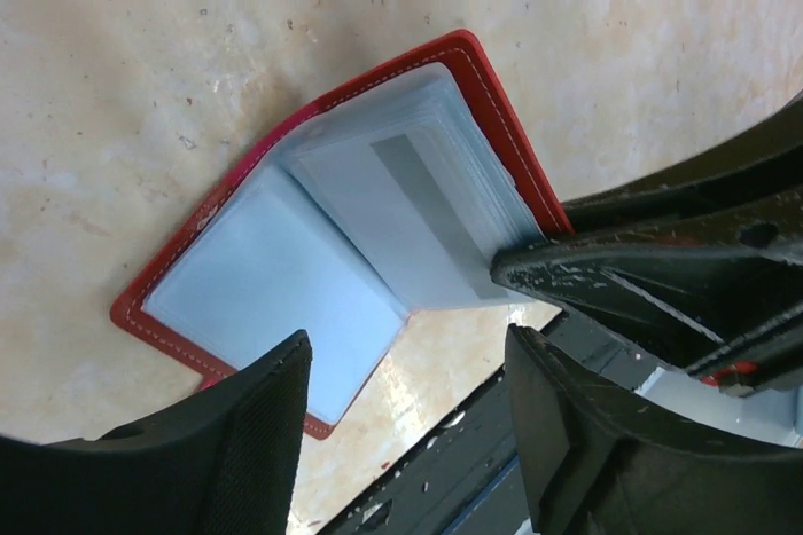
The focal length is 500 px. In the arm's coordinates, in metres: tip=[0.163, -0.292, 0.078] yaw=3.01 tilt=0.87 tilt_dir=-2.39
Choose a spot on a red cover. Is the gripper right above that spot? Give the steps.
Red cover: at (455, 50)
Spot straight below the gripper: (323, 295)
Offset right in the image ≈ 0.008 m
Offset up in the image ≈ 0.081 m
Image right, in the arm's axes = (cos(yaw), sin(yaw)) = (cos(3.01), sin(3.01)) = (-0.991, 0.131)
Image up, in the arm's axes = (-sin(yaw), cos(yaw)) = (-0.131, -0.991)
Move = offset right * image right + offset up * image up = 0.008 * (-0.991, 0.131) + 0.081 * (-0.131, -0.991) = (-0.019, -0.079) m
Goal = tip + move = (0.163, -0.292) + (-0.019, -0.079) = (0.144, -0.371) m
Length of the move = sqrt((-0.019)^2 + (-0.079)^2) = 0.081 m
Lined up (within 0.02 m)? 0.081 >= 0.02, so no
